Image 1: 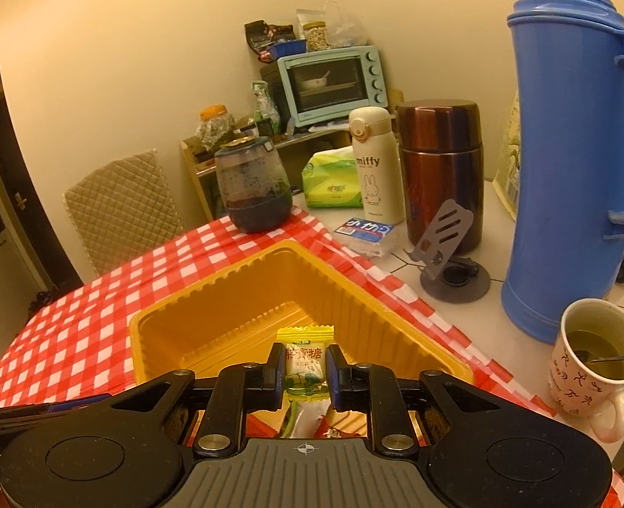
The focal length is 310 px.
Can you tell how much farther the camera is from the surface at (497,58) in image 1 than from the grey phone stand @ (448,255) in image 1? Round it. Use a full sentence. The range offset of the surface at (497,58) in image 1 beyond the grey phone stand @ (448,255) in image 1 is 14 inches.
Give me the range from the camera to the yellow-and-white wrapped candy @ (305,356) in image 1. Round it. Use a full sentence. From the look of it, the yellow-and-white wrapped candy @ (305,356) in image 1 is 5 inches from the camera.
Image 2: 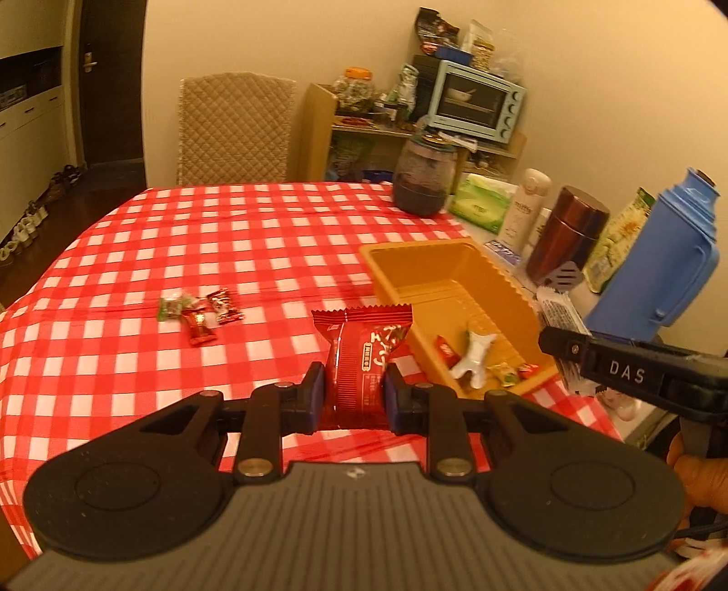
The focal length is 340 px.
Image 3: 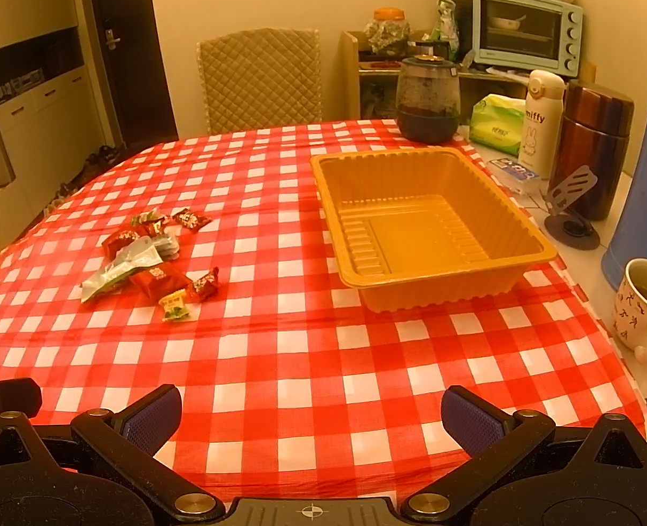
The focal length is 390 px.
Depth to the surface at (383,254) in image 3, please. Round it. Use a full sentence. From where the picture was taken, the surface at (383,254) in image 3 is about 18 inches away.
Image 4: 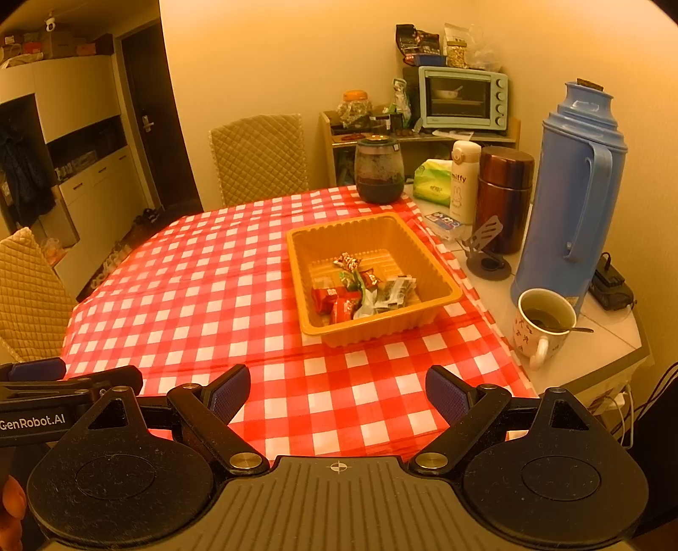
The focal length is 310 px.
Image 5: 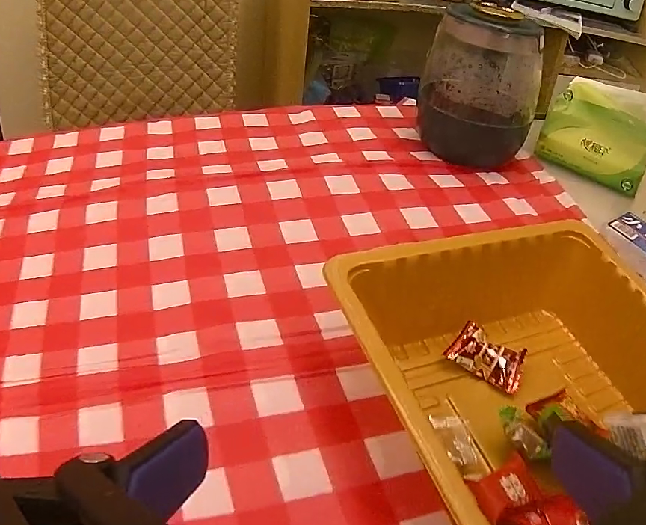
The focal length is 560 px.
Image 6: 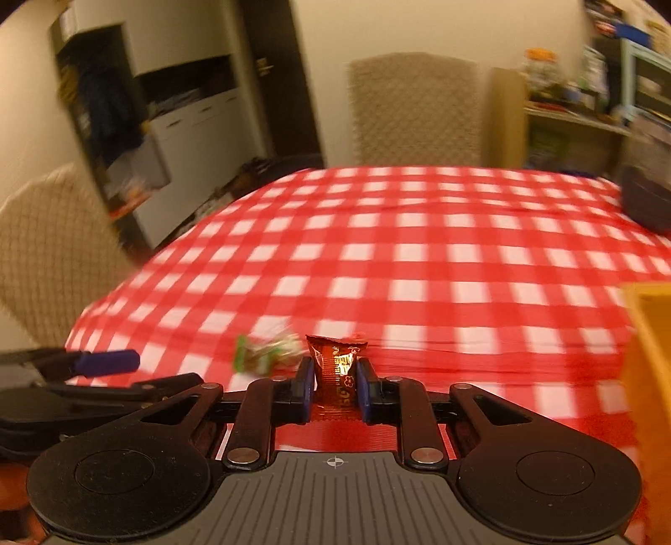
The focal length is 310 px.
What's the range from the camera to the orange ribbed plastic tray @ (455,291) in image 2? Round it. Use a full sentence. The orange ribbed plastic tray @ (455,291) in image 2 is at a depth of 21 inches.
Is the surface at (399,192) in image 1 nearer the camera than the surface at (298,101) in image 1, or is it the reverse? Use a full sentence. Of the surface at (399,192) in image 1 and the surface at (298,101) in image 1, the camera is closer to the surface at (399,192) in image 1.
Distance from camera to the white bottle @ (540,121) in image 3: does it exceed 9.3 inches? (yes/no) yes
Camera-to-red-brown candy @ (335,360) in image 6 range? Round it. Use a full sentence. The red-brown candy @ (335,360) in image 6 is at a depth of 5 inches.
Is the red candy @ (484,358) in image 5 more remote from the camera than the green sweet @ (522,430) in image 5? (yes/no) yes
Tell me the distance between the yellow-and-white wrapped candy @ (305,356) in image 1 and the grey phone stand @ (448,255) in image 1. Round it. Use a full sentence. The Euclidean distance from the yellow-and-white wrapped candy @ (305,356) in image 1 to the grey phone stand @ (448,255) in image 1 measures 9 inches.
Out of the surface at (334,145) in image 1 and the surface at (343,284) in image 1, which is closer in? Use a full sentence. Measured from the camera, the closer of the surface at (334,145) in image 1 and the surface at (343,284) in image 1 is the surface at (343,284) in image 1.
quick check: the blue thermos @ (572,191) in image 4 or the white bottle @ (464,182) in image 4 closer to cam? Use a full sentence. Between the white bottle @ (464,182) in image 4 and the blue thermos @ (572,191) in image 4, the nearer to the camera turns out to be the blue thermos.
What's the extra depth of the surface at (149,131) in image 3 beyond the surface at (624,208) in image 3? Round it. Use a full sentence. Along the depth axis, the surface at (149,131) in image 3 lies beyond the surface at (624,208) in image 3 by 107 inches.
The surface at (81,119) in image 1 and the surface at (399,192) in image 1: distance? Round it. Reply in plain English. Straight-line distance, the surface at (81,119) in image 1 to the surface at (399,192) in image 1: 53 inches.
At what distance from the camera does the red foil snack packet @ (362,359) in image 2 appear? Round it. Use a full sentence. The distance from the camera to the red foil snack packet @ (362,359) in image 2 is 6 inches.
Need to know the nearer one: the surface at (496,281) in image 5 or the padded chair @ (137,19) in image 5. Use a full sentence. Of the two, the surface at (496,281) in image 5 and the padded chair @ (137,19) in image 5, the one nearest the camera is the surface at (496,281) in image 5.
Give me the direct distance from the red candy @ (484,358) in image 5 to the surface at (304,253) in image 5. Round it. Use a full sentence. The 3D distance between the red candy @ (484,358) in image 5 and the surface at (304,253) in image 5 comes to 7 inches.
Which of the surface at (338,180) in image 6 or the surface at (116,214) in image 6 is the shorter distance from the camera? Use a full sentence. Comparing the surface at (338,180) in image 6 and the surface at (116,214) in image 6, the smaller distance from the camera belongs to the surface at (338,180) in image 6.
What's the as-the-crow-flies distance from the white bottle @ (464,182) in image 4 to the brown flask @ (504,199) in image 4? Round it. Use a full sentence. The distance of the white bottle @ (464,182) in image 4 from the brown flask @ (504,199) in image 4 is about 5 inches.
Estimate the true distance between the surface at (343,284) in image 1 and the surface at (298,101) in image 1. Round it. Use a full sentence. The direct distance between the surface at (343,284) in image 1 and the surface at (298,101) in image 1 works out to 40 inches.
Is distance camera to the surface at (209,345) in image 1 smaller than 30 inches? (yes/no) yes
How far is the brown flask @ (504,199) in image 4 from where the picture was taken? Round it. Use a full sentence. The distance from the camera to the brown flask @ (504,199) in image 4 comes out to 20 inches.
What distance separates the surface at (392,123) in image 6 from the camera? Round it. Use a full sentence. The distance from the camera to the surface at (392,123) in image 6 is 36 inches.
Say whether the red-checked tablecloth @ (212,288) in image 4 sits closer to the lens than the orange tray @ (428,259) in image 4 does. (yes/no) no
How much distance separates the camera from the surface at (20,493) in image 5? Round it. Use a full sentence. Looking through the camera, the surface at (20,493) in image 5 is about 3 inches away.
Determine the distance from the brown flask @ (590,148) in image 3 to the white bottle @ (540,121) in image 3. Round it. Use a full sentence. As the crow flies, the brown flask @ (590,148) in image 3 to the white bottle @ (540,121) in image 3 is 5 inches.
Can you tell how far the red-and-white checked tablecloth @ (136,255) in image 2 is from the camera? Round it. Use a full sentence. From the lens, the red-and-white checked tablecloth @ (136,255) in image 2 is about 18 inches away.
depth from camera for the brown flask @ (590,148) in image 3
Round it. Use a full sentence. The distance from the camera to the brown flask @ (590,148) in image 3 comes out to 18 inches.
